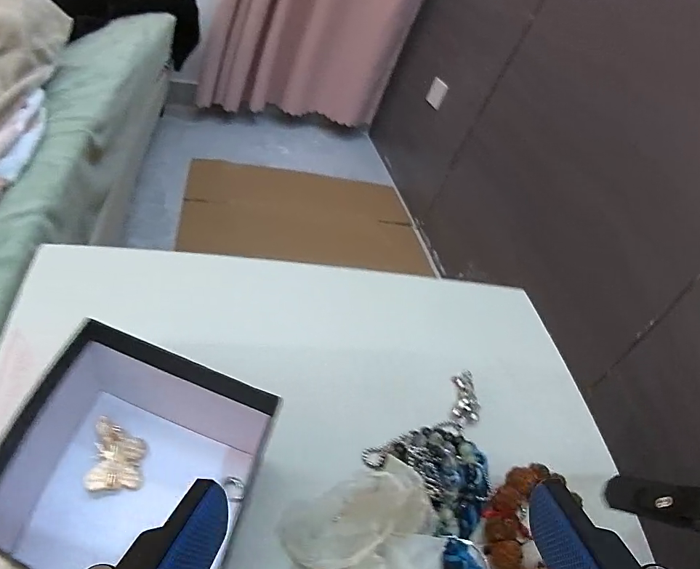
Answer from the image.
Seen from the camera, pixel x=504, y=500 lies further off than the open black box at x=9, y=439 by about 9.4 centimeters.
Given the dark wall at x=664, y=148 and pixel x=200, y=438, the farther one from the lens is the dark wall at x=664, y=148.
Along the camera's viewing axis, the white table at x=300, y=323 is 30.9 centimeters out.
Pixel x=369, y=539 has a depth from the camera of 20.6 centimeters.
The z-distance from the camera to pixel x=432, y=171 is 130.9 centimeters.
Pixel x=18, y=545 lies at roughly 14.0 centimeters from the camera.
